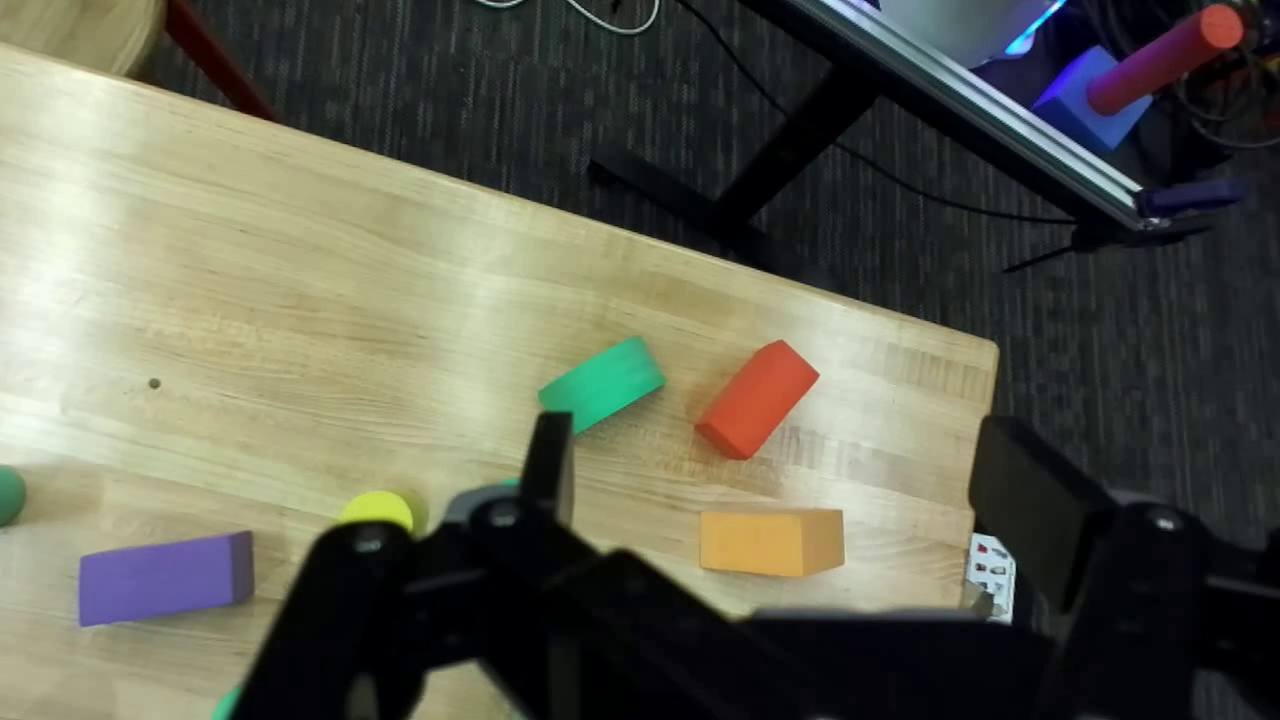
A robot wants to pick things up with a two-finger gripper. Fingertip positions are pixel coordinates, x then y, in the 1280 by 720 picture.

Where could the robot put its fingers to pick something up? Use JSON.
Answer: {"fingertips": [[783, 492], [788, 585]]}

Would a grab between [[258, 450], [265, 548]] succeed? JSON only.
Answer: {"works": false, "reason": "finger_hits_object"}

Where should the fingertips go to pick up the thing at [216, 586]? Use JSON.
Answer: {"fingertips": [[177, 519], [183, 624]]}

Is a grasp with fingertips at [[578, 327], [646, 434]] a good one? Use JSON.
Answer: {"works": true}

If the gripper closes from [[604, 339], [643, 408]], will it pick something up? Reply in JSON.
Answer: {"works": true}

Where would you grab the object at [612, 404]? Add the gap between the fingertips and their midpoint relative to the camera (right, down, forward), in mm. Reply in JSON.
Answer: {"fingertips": [[579, 348], [622, 425]], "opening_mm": 58, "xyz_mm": [-26, 18, 480]}

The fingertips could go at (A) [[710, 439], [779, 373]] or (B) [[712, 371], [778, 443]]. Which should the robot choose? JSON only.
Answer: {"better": "B", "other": "finger_hits_object"}

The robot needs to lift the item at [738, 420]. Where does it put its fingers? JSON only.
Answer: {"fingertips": [[719, 369], [782, 430]]}

